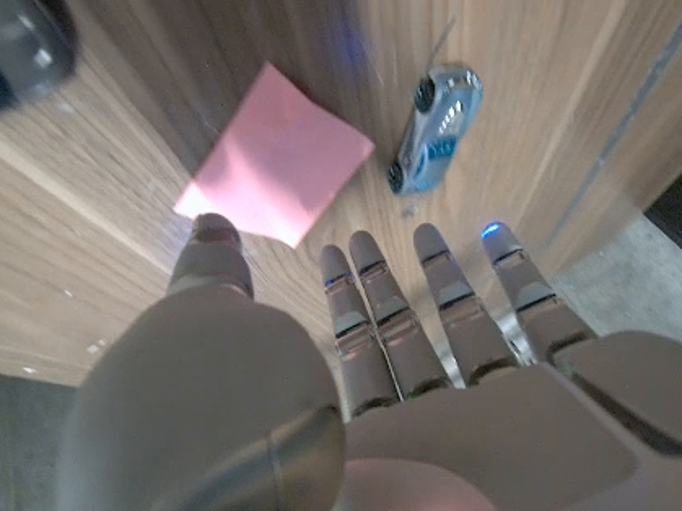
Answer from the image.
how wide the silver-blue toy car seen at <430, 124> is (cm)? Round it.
The real-world width of the silver-blue toy car seen at <430, 124> is close to 3 cm.
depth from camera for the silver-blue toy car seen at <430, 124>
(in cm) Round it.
Relative to the camera, the silver-blue toy car seen at <430, 124> sits at a depth of 18 cm.
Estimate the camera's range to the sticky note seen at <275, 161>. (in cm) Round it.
The camera is separated from the sticky note seen at <275, 161> by 18 cm.
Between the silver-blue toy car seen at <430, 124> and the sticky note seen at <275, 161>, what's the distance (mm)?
Straight-line distance, the silver-blue toy car seen at <430, 124> to the sticky note seen at <275, 161>: 80 mm.
